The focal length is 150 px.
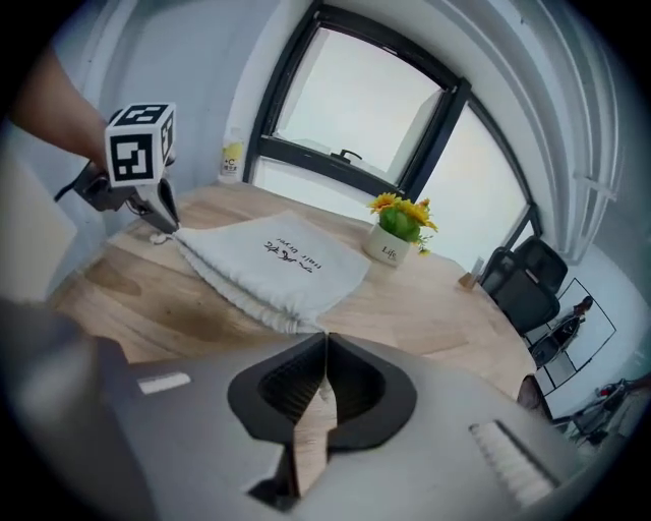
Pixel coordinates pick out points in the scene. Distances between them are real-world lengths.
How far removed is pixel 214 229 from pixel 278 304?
19.6 cm

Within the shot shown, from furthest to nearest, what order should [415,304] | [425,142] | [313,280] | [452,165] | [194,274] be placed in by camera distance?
[452,165] > [425,142] > [415,304] > [313,280] > [194,274]

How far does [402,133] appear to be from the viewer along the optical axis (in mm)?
690

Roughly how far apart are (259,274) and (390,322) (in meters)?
0.217

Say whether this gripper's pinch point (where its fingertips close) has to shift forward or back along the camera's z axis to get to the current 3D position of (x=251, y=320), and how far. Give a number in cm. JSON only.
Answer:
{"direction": "forward", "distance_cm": 5.0}

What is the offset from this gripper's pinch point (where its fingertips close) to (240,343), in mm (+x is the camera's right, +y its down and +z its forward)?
(-84, 36, 29)

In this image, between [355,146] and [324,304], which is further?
[355,146]

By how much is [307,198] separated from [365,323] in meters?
0.815

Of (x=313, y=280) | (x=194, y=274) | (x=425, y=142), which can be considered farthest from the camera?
(x=425, y=142)

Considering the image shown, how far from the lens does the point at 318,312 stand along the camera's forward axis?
200 millimetres

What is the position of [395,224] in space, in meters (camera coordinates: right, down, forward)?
(0.166, -0.083, 0.356)

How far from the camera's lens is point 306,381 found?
0.263 feet

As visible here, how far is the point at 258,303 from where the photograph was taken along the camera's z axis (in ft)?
0.571

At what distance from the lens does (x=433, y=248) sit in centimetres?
116.1

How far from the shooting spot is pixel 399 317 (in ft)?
0.814

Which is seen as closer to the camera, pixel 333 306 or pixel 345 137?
pixel 333 306

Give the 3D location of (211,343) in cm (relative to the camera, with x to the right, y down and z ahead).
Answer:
(-11.6, 8.5, 12.0)

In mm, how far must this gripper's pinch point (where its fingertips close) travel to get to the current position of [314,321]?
85

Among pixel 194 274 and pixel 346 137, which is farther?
pixel 346 137

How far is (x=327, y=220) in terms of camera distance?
1.640 feet

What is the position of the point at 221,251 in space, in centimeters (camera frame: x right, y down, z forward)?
(-16.3, -0.9, 20.8)

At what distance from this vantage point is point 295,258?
26.6 cm

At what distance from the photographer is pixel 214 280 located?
0.561ft

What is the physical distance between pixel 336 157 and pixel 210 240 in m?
0.808

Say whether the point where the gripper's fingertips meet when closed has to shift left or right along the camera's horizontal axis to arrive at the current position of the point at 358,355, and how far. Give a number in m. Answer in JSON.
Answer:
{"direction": "right", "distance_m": 0.023}

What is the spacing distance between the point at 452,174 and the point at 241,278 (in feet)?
4.210

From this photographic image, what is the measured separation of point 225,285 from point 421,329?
32.6 centimetres
